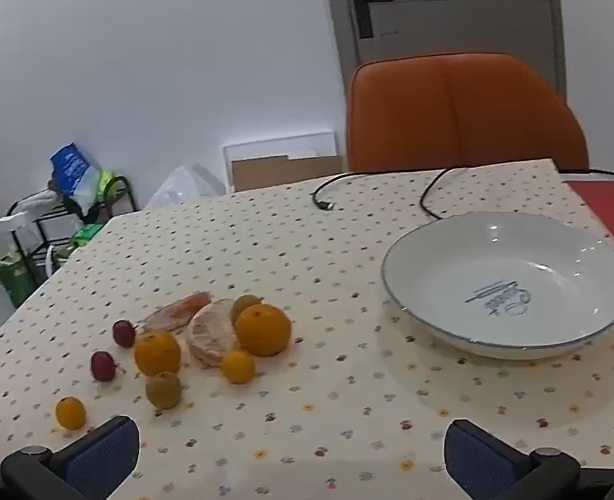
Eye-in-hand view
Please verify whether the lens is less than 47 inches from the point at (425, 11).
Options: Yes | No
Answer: No
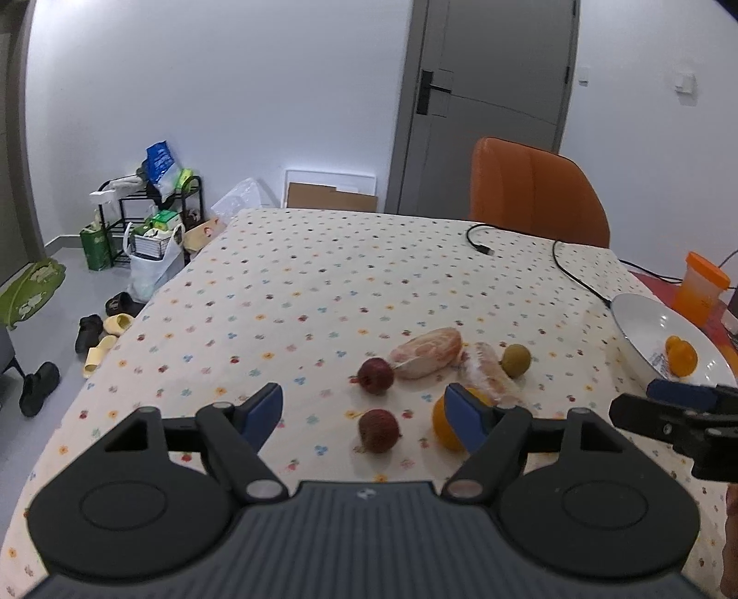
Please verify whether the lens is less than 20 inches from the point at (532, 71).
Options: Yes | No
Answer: No
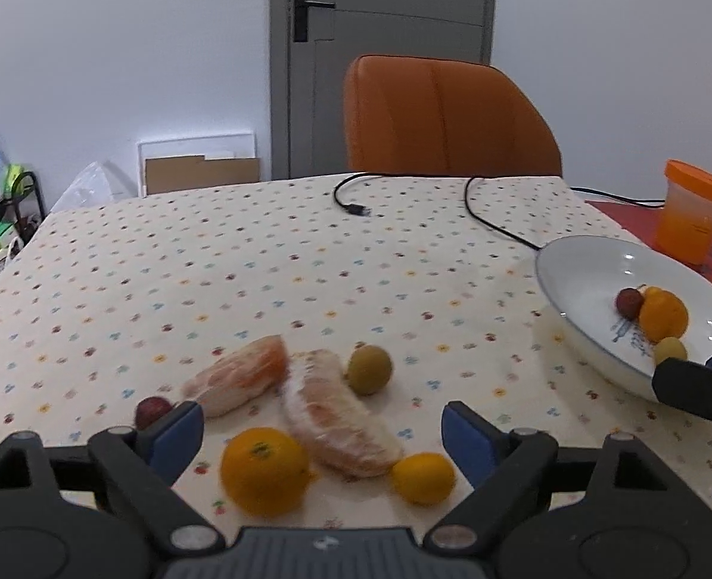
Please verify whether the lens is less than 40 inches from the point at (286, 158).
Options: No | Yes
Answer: No
